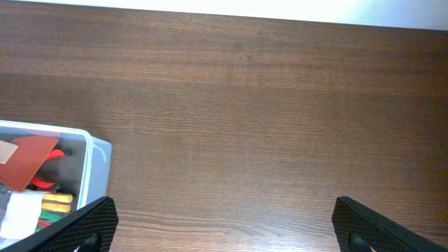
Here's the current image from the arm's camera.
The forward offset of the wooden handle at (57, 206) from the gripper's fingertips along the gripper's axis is 20.1 cm.
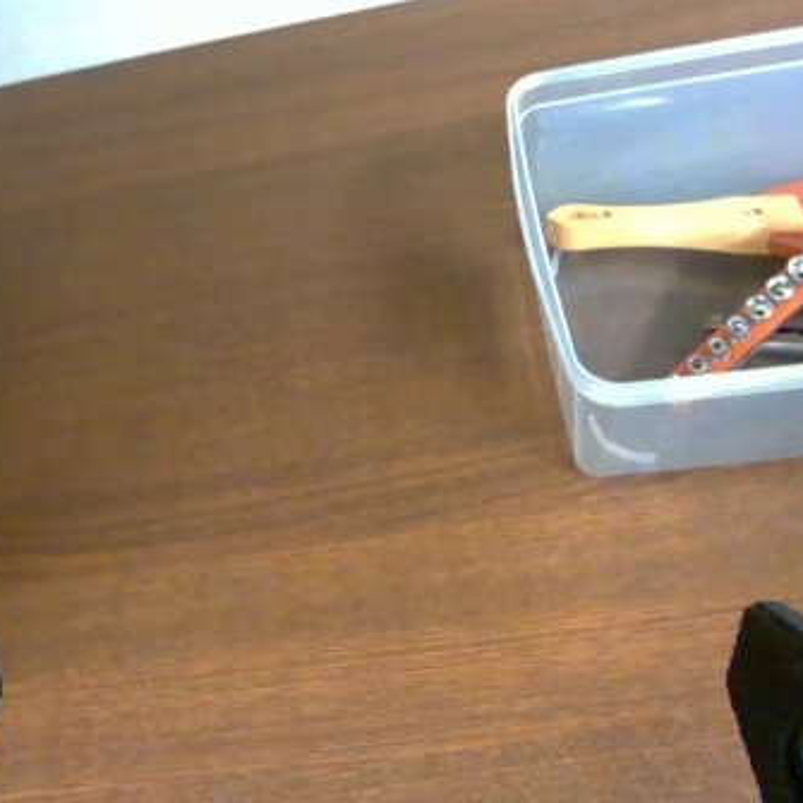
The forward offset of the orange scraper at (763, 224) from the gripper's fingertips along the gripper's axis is 31.7 cm.
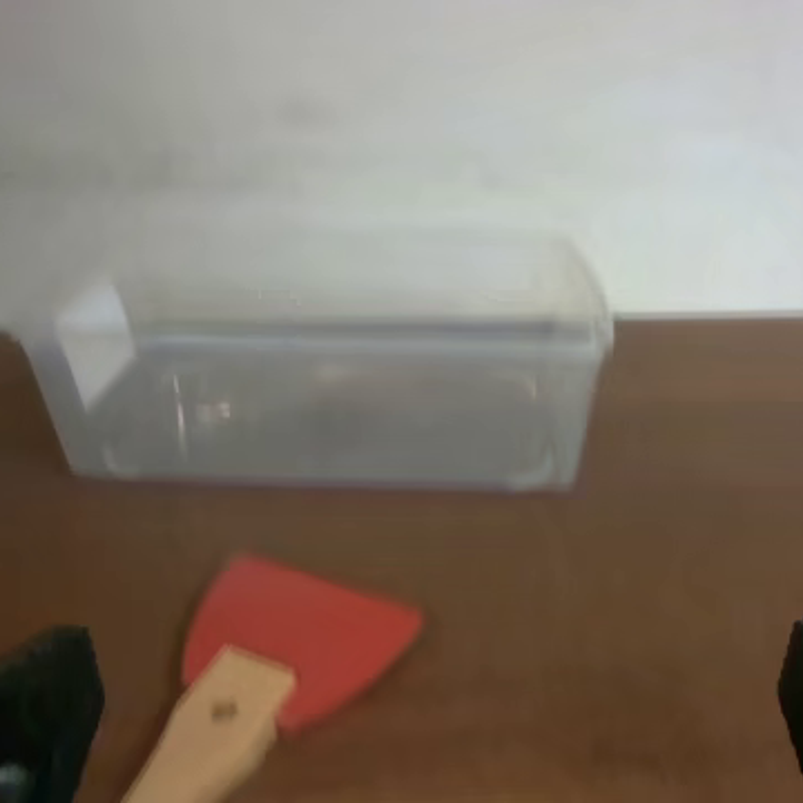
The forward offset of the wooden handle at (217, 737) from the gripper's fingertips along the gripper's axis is 10.8 cm.
